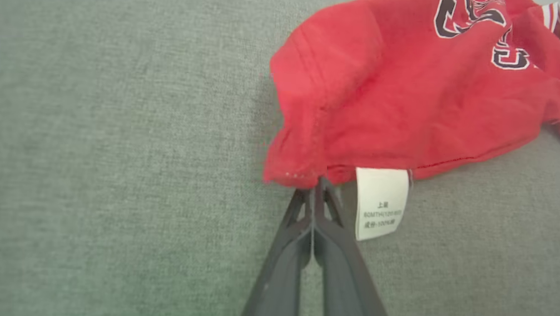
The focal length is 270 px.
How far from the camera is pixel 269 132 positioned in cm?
13.9

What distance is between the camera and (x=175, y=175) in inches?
4.72

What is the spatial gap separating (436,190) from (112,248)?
0.16 meters

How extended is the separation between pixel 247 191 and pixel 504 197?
15.7cm

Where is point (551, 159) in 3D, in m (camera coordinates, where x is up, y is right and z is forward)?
(0.000, 0.205, 0.178)

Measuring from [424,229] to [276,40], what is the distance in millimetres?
143

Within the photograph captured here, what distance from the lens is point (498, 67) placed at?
212 mm

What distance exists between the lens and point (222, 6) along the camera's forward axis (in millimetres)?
187

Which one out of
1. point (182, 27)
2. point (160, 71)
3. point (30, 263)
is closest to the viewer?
point (30, 263)

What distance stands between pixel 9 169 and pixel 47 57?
2.38 inches

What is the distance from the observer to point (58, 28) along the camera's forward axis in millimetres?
149

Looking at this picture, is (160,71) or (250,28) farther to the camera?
(250,28)

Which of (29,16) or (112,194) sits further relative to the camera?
(29,16)

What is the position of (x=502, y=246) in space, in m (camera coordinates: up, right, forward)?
(-0.050, 0.127, 0.135)

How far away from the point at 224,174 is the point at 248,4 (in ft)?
0.44

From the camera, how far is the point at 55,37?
0.478 ft

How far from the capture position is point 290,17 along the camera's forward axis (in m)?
0.20

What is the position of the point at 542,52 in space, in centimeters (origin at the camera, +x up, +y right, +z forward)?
(10.7, 25.9, 23.9)

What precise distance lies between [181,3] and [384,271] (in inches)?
7.74

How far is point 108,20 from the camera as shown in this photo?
0.16 metres

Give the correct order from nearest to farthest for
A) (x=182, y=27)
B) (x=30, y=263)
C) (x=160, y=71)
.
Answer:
(x=30, y=263)
(x=160, y=71)
(x=182, y=27)

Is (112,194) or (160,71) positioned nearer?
(112,194)

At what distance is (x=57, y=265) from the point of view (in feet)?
0.32
